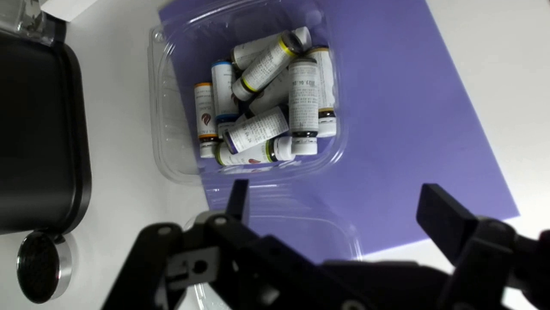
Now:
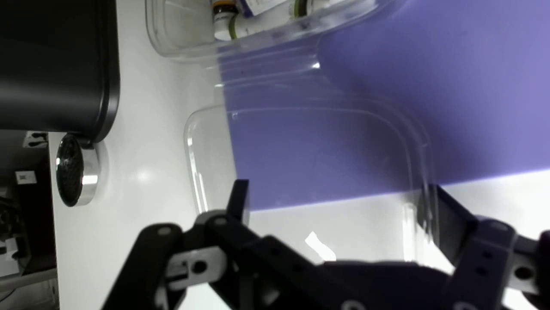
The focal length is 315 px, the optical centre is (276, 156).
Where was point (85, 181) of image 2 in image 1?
[61, 276]
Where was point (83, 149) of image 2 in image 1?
[56, 244]
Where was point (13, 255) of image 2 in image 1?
out of view
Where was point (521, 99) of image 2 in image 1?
[404, 211]
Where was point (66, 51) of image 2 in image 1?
[41, 157]
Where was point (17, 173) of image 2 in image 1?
out of view
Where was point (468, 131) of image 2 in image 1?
[380, 228]
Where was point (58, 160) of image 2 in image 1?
[19, 258]
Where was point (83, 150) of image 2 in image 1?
[57, 246]
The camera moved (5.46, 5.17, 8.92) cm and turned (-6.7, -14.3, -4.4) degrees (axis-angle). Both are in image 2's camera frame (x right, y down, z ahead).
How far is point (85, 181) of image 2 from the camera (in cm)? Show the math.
Same point in image 1: (61, 276)
Lens distortion: small
Corrected for the turn = (61, 276) rotated by (6.7, 14.3, 4.4) degrees = (160, 212)
Shift in x = 160 - 85 = 75 px
Pixels from centre = 160 - 276 = -116 px
Depth = (focal length * move right - pixels from centre * move ahead) / shift = (315 * 5.46 - (-116) * 8.92) / 75 = (1719.9 - (-1034.72)) / 75 = 2754.62 / 75 = 36.7 cm
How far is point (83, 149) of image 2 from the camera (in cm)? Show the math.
Same point in image 1: (56, 244)
Lens distortion: small
Corrected for the turn = (56, 244) rotated by (6.7, 14.3, 4.4) degrees = (157, 185)
Shift in x = 157 - 83 = 74 px
Pixels from centre = 157 - 276 = -119 px
Depth = (focal length * move right - pixels from centre * move ahead) / shift = (315 * 5.46 - (-119) * 8.92) / 74 = (1719.9 - (-1061.48)) / 74 = 2781.38 / 74 = 37.6 cm
